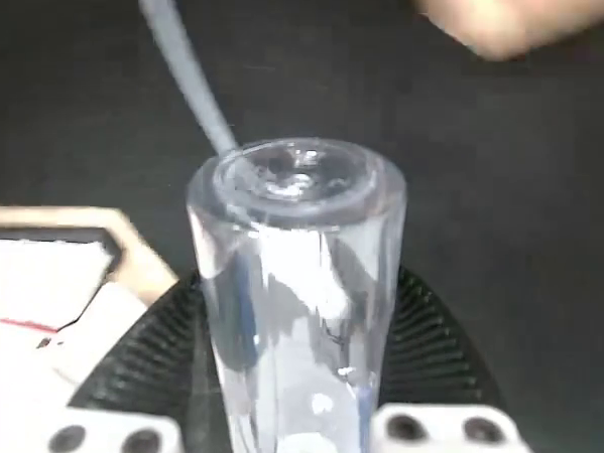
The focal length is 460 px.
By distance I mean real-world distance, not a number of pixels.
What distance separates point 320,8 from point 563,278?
0.471ft

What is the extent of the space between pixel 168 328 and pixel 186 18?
10.0cm

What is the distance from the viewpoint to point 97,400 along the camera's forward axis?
0.085m

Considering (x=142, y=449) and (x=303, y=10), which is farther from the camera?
(x=303, y=10)

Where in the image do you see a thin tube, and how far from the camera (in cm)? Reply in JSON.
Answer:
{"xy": [184, 67], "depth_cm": 15.4}

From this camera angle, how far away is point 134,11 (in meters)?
0.146

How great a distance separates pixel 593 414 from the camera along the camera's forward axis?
22.9 cm

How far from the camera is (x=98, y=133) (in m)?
0.166

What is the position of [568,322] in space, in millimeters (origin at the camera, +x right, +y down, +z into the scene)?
(115, 42, 202)

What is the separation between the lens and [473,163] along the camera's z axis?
6.63 inches

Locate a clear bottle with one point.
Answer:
[298,273]

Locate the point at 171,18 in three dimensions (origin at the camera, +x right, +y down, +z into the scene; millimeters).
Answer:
(-42, -67, 147)

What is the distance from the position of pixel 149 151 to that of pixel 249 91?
0.044 meters

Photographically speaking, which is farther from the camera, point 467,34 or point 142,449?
point 467,34

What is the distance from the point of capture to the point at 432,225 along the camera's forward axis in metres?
0.181

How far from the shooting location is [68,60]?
0.505 ft

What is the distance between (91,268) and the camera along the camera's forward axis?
19.3 centimetres

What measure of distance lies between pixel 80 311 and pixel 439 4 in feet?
0.608
